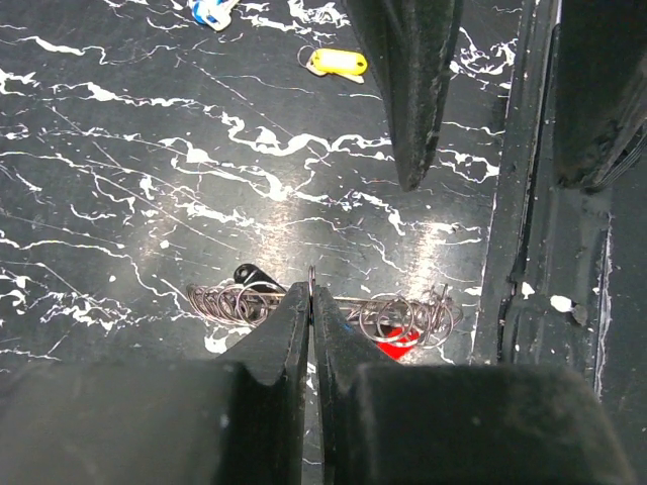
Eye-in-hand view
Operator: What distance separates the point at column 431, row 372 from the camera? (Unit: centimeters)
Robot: Maybe 3.4 cm.
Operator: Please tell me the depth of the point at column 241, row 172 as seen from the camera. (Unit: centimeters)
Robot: 33.5 cm, roughly.
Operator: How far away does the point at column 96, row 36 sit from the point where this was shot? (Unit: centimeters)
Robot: Estimated at 36.4 cm.
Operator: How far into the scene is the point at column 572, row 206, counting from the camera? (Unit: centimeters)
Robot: Looks like 33.3 cm.
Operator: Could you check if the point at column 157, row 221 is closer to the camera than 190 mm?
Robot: no
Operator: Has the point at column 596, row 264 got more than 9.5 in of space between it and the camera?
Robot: yes
